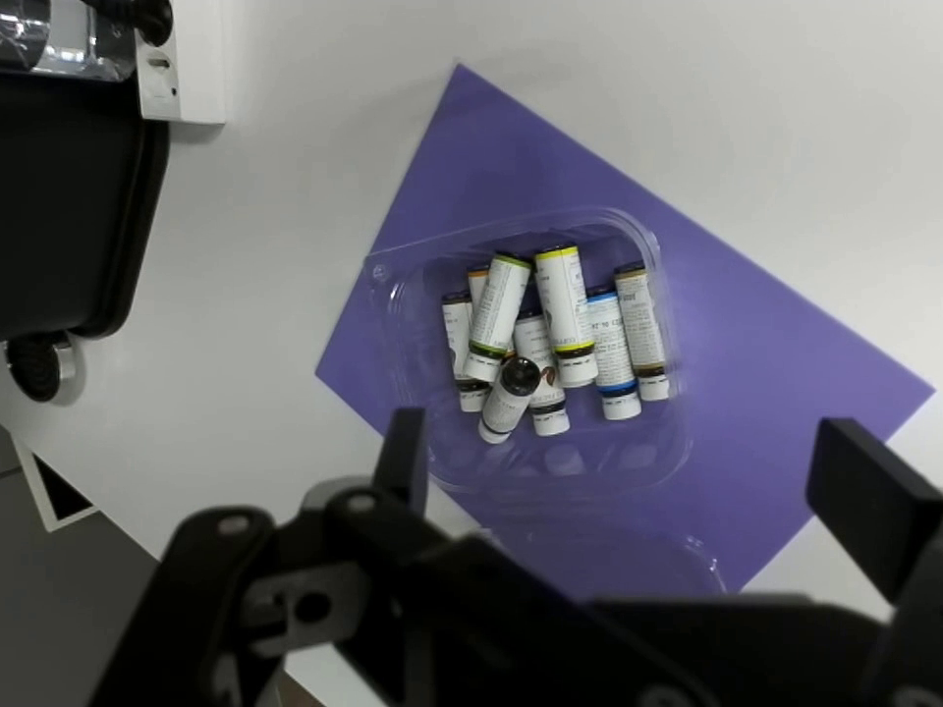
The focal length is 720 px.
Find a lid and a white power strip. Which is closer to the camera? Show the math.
Lid: at (622, 406), depth ~ 42.5 cm
White power strip: at (181, 65), depth ~ 50.7 cm
Depths: 42.5 < 50.7
Closer to the camera: lid
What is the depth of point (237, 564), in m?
0.10
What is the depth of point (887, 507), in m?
0.13
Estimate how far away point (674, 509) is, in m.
0.45
